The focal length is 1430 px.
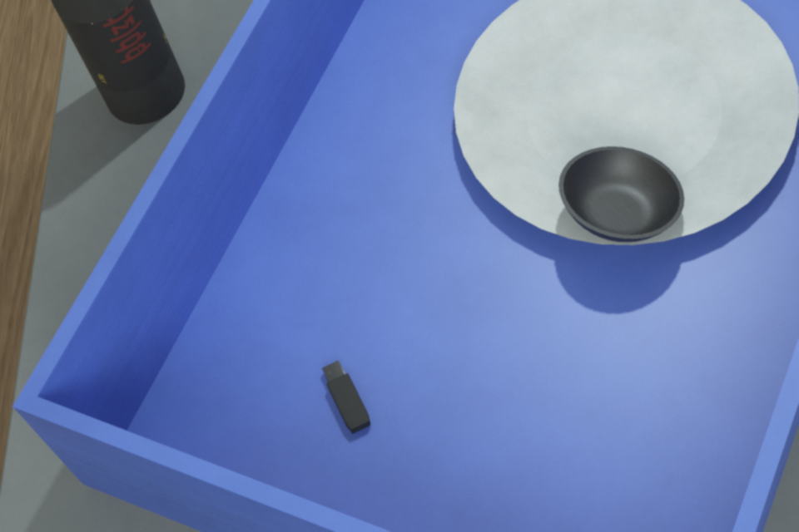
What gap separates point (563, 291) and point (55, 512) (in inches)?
13.81

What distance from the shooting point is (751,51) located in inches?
38.56

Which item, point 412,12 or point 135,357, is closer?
point 135,357

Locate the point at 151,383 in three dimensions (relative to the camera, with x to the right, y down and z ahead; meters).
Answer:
(-0.161, 0.076, 0.930)

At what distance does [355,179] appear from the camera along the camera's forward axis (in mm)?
988

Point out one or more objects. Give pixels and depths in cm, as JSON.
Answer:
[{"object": "bowl", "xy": [621, 194], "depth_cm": 93.4}, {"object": "plate", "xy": [627, 94], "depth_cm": 98.7}]

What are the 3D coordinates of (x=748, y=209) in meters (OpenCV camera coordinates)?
(0.227, -0.037, 0.934)

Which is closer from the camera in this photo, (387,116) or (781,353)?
(781,353)

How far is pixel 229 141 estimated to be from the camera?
0.930 meters

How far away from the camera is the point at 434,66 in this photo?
1027 millimetres

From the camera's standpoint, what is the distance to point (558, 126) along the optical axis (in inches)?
38.64

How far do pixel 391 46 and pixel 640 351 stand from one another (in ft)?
0.993

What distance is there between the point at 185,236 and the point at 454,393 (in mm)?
198

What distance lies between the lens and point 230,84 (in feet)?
2.982

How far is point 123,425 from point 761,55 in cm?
49.2

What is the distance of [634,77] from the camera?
993 mm

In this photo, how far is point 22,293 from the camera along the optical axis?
1.858 meters

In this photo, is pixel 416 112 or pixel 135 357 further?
pixel 416 112
